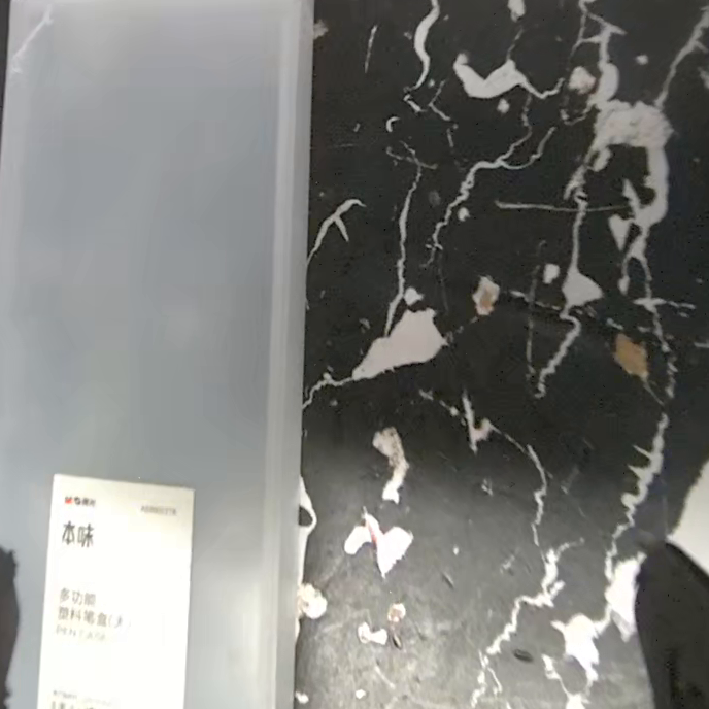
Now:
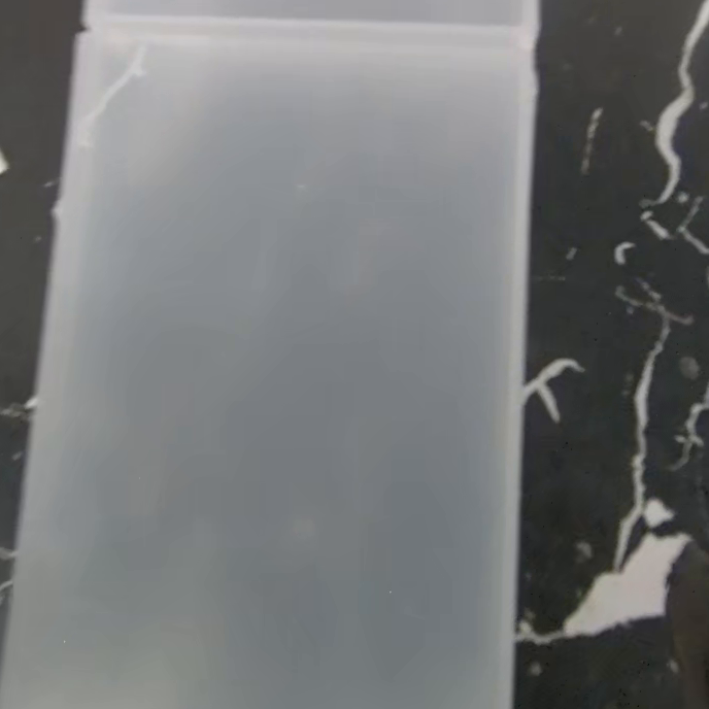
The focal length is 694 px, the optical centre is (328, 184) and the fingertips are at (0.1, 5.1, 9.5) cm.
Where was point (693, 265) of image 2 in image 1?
[438, 128]
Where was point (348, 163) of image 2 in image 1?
[182, 71]
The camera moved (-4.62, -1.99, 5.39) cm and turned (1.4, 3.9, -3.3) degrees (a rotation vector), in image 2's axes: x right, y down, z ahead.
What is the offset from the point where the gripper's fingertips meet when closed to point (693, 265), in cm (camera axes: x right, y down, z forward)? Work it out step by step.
Match in image 1: (438, 128)
Lens distortion: small
Corrected for the turn = (438, 128) rotated by (-1.4, -3.9, 3.3) degrees = (392, 150)
Disparity in x = 392 - 693 = -301 px
Pixels from centre = 392 - 328 = 64 px
Depth = (focal length * move right - pixels from centre * move ahead) / disparity = (694 * (-4.62) - 64 * 5.39) / (-301) = (-3206.28 - 344.96) / (-301) = -3551.24 / (-301) = 11.8 cm
Right of the camera = (x - centre x) * depth / focal length = (693 - 328) * 11.8 / 694 = 6.2 cm
Down from the camera = (y - centre y) * depth / focal length = (265 - 184) * 11.8 / 694 = 1.4 cm
Offset = (right, down, depth) - fingertips = (6.2, 1.4, 11.8) - (0.1, 5.1, 9.5) = (6.1, -3.7, 2.3) cm
Between the fingers? no
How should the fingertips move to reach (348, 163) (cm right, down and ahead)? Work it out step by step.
Match in image 1: (182, 71)
Lens distortion: small
Corrected for the turn = (182, 71) rotated by (-1.4, -3.9, 3.3) degrees = (139, 77)
Disparity in x = 139 - 348 = -209 px
Pixels from centre = 139 - 328 = -189 px
Depth = (focal length * move right - pixels from centre * move ahead) / disparity = (694 * (-4.62) - (-189) * 5.39) / (-209) = (-3206.28 - (-1018.71)) / (-209) = -2187.57 / (-209) = 10.5 cm
Right of the camera = (x - centre x) * depth / focal length = (348 - 328) * 10.5 / 694 = 0.3 cm
Down from the camera = (y - centre y) * depth / focal length = (163 - 184) * 10.5 / 694 = -0.3 cm
Offset = (right, down, depth) - fingertips = (0.3, -0.3, 10.5) - (0.1, 5.1, 9.5) = (0.2, -5.4, 1.0) cm
Between the fingers? no
